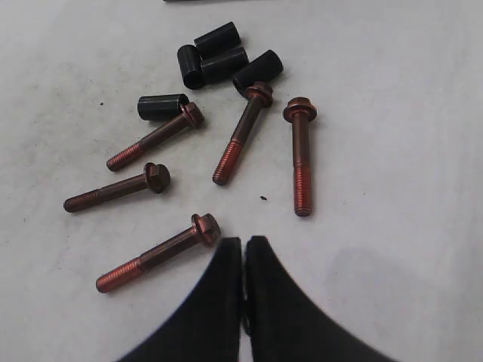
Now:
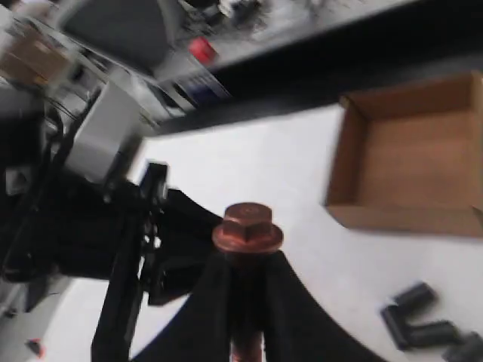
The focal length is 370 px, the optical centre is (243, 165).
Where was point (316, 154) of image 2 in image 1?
out of view
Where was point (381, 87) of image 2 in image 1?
out of view
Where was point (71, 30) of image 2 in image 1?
out of view
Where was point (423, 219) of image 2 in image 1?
out of view
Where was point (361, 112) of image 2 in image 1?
out of view
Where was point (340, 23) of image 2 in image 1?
out of view
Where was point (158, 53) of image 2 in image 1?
out of view
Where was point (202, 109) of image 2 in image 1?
out of view
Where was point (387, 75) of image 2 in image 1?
out of view
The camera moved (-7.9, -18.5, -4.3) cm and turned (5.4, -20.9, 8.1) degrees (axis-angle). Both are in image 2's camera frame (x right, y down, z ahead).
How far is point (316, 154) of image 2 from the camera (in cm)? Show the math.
In image 1: out of view, so can't triangulate
Estimated depth ≈ 52.2 cm
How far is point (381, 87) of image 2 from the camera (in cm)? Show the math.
In image 1: out of view, so can't triangulate
Estimated depth ≈ 51.6 cm
